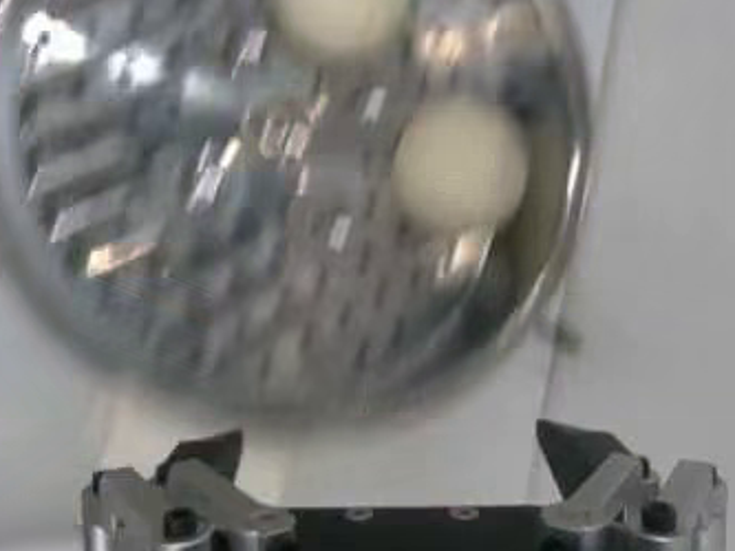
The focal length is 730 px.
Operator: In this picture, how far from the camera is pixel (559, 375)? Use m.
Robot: About 0.608 m from the camera.
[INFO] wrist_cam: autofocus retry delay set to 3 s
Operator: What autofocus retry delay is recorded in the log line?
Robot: The recorded autofocus retry delay is 3 s.
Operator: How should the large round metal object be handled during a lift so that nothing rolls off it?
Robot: Keep it level.
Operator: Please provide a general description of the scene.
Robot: A large, shiny round metal object with pale, rounded items on it appears out of focus against a light grey and white background. The jaws of a gripper are visible along the lower edge of the view.
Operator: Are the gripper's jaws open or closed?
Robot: The gripper's jaws are open.
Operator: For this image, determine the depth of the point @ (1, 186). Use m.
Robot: Around 0.318 m.
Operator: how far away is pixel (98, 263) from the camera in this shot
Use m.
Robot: It's about 0.339 m away.
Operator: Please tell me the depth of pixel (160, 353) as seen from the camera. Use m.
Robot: 0.348 m, roughly.
